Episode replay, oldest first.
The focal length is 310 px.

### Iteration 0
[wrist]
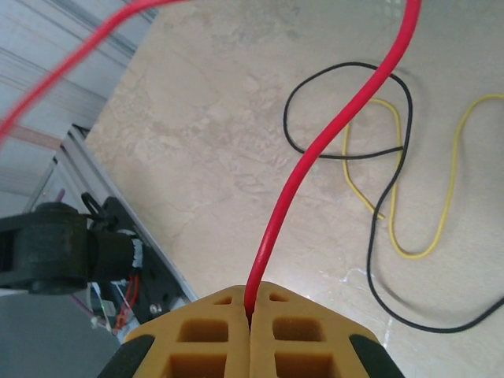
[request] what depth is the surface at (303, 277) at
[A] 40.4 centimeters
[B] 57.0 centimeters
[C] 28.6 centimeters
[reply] [C]
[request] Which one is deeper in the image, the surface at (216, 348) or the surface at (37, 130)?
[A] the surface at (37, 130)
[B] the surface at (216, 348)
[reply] [A]
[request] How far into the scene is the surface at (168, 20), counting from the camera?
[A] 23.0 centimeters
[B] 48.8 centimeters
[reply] [B]
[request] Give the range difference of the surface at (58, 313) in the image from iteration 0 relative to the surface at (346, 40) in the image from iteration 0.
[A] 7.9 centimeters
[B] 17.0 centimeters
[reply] [B]

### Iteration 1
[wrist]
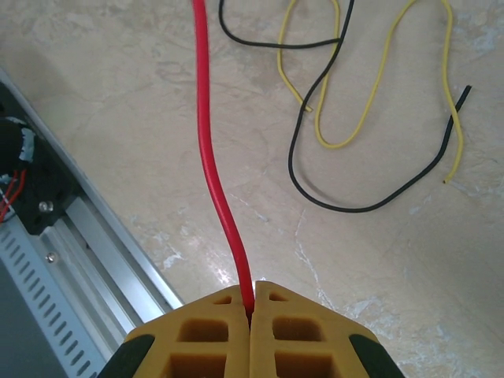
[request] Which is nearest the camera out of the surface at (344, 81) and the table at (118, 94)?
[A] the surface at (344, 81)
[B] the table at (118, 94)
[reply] [A]
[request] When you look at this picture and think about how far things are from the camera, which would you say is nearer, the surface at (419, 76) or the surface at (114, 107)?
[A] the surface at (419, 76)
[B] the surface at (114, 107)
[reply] [A]
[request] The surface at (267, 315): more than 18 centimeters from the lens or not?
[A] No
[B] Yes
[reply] [A]

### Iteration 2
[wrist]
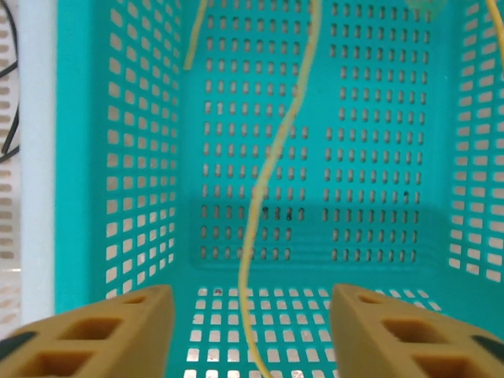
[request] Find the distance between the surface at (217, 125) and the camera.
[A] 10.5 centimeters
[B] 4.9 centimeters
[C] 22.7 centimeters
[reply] [C]
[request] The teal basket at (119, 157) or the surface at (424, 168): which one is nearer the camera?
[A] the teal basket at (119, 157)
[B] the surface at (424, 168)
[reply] [A]
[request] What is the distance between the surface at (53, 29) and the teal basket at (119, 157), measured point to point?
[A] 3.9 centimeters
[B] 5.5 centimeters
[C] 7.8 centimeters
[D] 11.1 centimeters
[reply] [B]
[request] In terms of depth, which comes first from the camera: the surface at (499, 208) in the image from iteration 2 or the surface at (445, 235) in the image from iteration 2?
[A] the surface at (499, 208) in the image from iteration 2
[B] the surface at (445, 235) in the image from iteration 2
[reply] [A]
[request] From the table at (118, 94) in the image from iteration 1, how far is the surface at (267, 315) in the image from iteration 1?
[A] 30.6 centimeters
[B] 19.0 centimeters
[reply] [A]
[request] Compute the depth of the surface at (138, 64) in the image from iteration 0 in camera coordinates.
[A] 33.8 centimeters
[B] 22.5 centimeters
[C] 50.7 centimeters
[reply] [C]
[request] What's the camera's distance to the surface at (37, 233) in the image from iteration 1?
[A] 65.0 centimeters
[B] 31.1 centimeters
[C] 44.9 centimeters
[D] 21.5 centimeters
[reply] [B]
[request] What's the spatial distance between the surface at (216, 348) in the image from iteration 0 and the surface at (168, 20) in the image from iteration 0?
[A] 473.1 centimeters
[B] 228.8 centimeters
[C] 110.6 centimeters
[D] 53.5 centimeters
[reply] [D]
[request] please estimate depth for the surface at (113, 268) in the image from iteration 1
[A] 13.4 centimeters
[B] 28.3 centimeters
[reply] [B]
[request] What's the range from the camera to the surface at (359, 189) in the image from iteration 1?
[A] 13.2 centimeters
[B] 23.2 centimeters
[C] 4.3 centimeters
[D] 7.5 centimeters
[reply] [B]
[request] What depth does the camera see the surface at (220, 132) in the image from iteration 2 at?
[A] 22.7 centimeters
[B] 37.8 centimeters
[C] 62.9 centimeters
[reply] [A]
